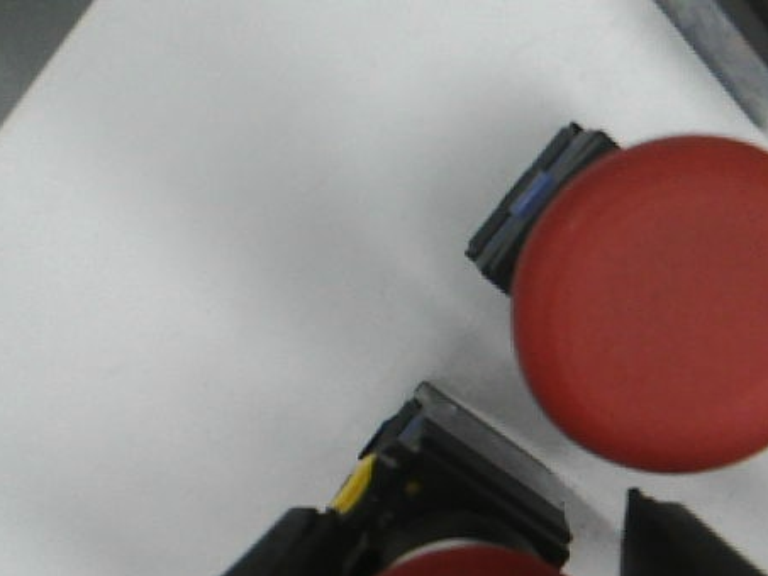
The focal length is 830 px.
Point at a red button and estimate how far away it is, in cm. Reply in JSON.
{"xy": [684, 288], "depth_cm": 9.1}
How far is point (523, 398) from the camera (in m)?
0.17
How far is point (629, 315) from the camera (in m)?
0.09
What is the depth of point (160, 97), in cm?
15.5
